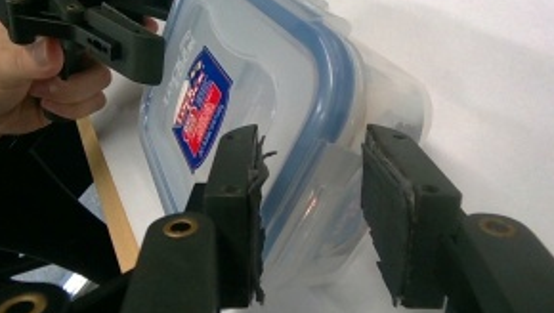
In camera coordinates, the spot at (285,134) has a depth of 10.4cm.
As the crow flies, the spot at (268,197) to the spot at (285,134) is 1.6cm.
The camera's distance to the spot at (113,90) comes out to 35.5cm.
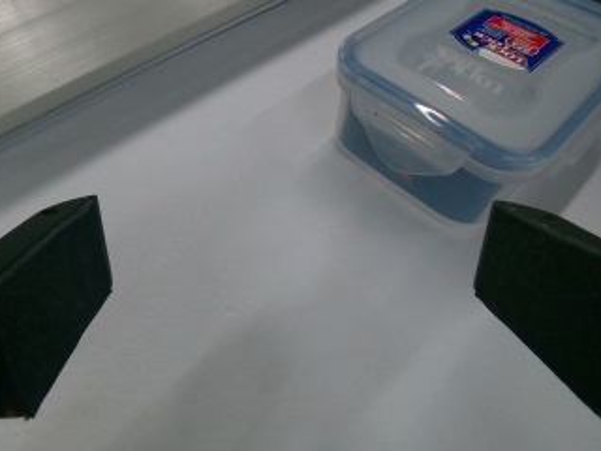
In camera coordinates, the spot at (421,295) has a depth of 16.4cm.
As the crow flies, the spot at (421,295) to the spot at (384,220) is 3.7cm.
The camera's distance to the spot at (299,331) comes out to 15.1cm.
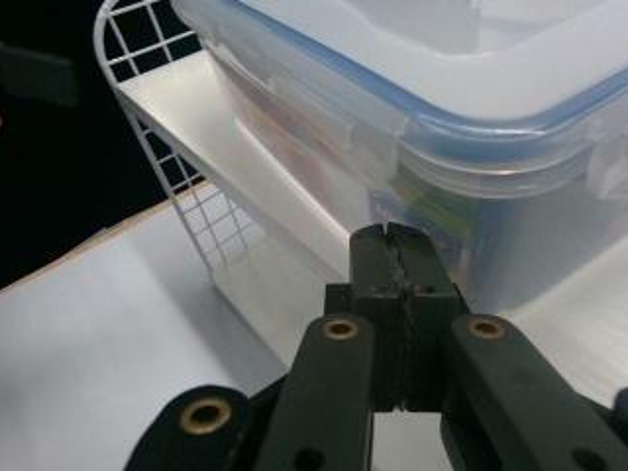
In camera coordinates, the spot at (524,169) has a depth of 7.6cm.
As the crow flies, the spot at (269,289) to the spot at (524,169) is 33.0cm.
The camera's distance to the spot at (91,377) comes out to 38.2cm.
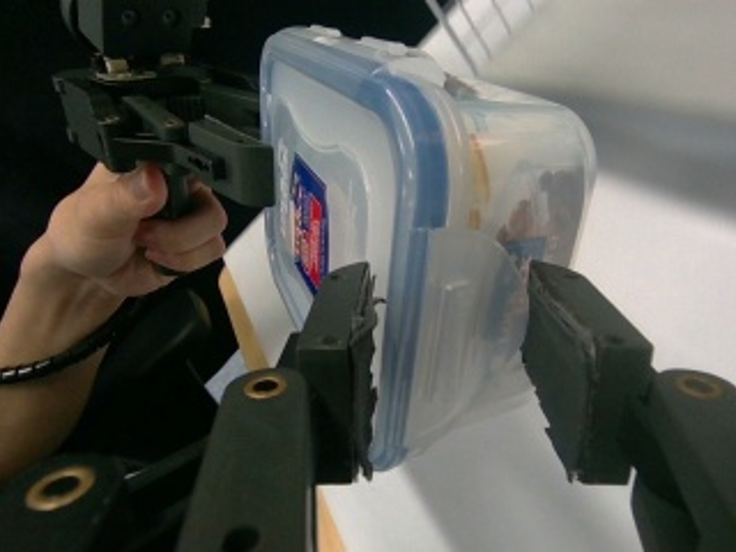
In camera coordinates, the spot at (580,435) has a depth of 7.6cm.
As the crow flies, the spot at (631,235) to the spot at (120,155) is 22.5cm.
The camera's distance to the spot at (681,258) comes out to 20.5cm.
